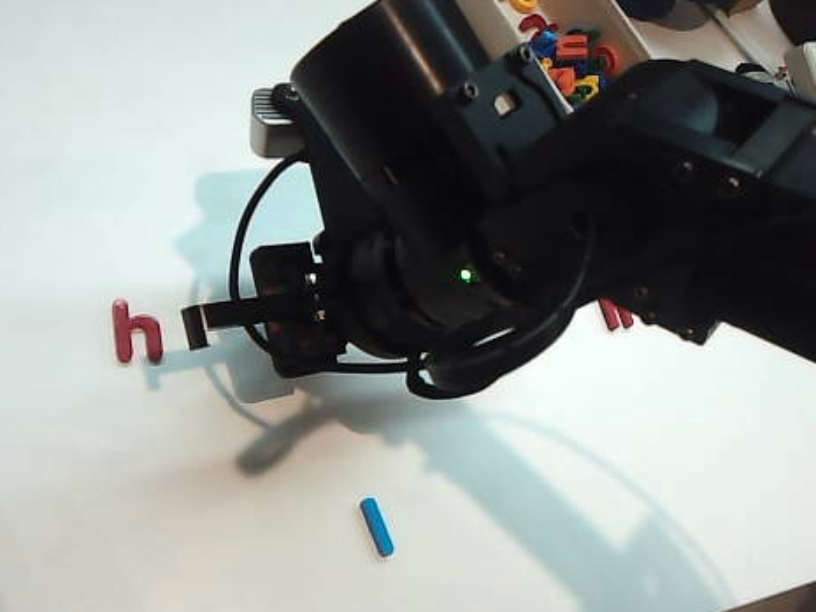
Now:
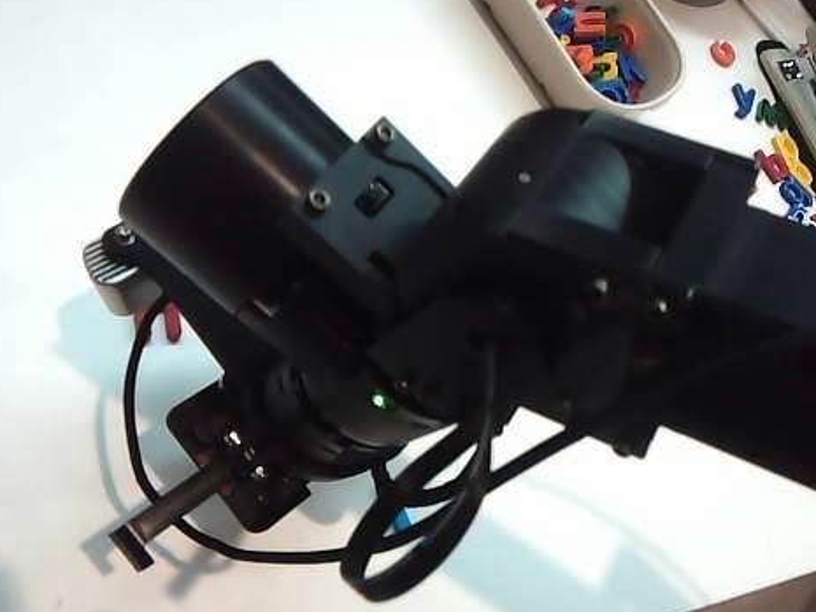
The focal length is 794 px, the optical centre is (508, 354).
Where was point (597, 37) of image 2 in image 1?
[579, 60]
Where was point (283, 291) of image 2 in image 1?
moved
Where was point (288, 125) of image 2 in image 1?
moved
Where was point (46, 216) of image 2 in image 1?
[33, 234]
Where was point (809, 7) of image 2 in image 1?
[788, 32]
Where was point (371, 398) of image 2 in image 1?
moved
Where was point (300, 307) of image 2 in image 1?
moved
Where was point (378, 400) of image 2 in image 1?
moved
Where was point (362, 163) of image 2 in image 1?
moved
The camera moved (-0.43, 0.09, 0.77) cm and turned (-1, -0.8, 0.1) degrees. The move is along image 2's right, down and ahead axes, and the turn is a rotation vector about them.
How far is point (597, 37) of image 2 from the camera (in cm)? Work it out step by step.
In image 1: (579, 60)
Lens distortion: small
With the camera's turn undone = (579, 60) rotated by (1, 0.8, -0.1) degrees = (590, 44)
Shift in x = 590 - 597 = -7 px, too small to triangulate
Estimated depth ~ 58.5 cm
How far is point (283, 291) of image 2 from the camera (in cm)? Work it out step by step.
In image 1: it moved, so can't triangulate
Estimated depth ~ 21.3 cm
